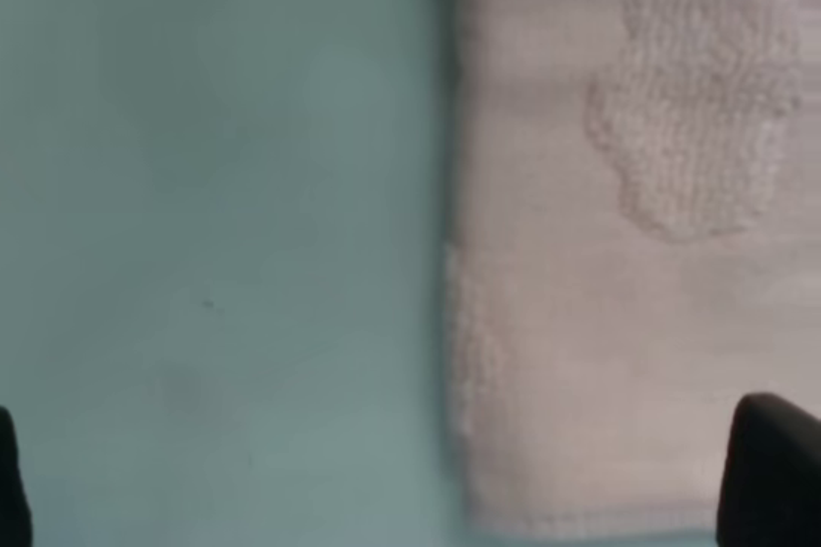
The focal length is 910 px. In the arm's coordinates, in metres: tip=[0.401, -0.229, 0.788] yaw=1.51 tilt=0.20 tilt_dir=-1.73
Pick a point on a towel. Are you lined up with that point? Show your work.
Towel: at (634, 260)
Going straight down, the gripper lands at: (407, 259)
Gap right in the image ≈ 0.039 m
Gap up in the image ≈ 0.007 m
Image right, in the arm's axes = (cos(yaw), sin(yaw)) = (cos(1.51), sin(1.51)) = (0.061, 0.998)
Image up, in the arm's axes = (-sin(yaw), cos(yaw)) = (-0.998, 0.061)
Move = gap right × image right + gap up × image up = 0.039 × (0.061, 0.998) + 0.007 × (-0.998, 0.061) = (-0.005, 0.039) m
Goal = tip + move = (0.401, -0.229) + (-0.005, 0.039) = (0.396, -0.190) m
Distance to move = √((-0.005)² + 0.039²) = 0.039 m
Lined up (within 0.02 m)? 0.039 ≥ 0.02, so no
